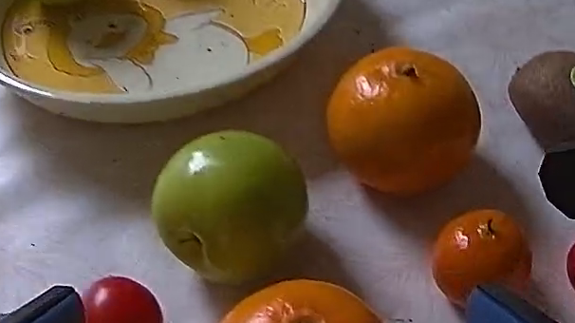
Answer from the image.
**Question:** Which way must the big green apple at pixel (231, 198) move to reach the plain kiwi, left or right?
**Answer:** Right.

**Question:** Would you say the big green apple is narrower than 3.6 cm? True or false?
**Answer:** False.

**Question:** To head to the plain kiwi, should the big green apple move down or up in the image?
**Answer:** Up.

